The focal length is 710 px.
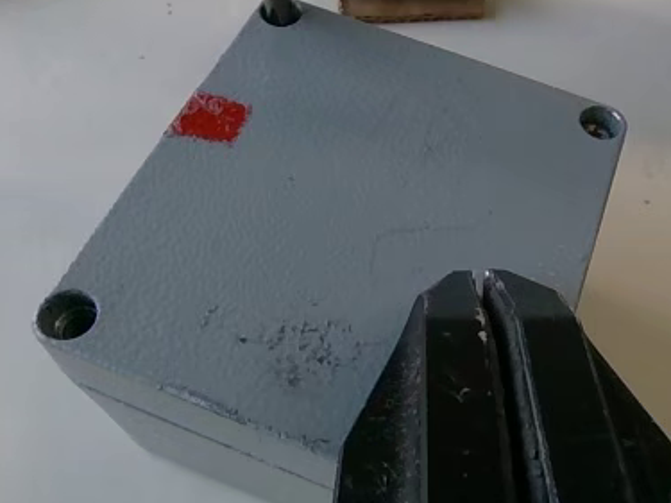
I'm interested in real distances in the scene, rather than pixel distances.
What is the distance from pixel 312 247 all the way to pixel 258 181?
0.01 metres

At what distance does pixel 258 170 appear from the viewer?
0.11 metres

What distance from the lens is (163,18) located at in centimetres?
20.7

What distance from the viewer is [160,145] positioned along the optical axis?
116 millimetres

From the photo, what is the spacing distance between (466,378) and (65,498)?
104 millimetres

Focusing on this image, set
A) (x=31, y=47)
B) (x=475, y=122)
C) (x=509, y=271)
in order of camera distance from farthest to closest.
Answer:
(x=31, y=47) > (x=475, y=122) > (x=509, y=271)

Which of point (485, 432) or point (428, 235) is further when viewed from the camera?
point (428, 235)

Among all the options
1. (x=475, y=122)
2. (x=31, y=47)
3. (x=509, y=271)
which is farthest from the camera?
(x=31, y=47)

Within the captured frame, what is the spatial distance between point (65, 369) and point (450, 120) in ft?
0.24

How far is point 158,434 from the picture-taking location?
4.83 inches

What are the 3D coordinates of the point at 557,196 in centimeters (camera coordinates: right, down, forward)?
(3.7, -0.9, 11.3)

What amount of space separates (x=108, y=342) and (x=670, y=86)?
173 millimetres

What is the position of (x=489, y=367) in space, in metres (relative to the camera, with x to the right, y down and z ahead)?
(0.016, 0.012, 0.073)

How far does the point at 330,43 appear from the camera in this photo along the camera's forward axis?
12.7 cm

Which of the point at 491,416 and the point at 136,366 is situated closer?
the point at 491,416

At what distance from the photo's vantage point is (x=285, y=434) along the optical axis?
0.09m

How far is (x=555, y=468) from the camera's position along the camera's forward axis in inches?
2.33

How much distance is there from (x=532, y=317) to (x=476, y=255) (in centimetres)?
2.7

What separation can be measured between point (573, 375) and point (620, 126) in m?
0.07

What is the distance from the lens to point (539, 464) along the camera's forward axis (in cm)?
6.1

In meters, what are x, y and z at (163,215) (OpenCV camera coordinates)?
(-0.026, -0.005, 0.110)

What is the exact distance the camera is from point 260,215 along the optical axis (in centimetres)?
11.0
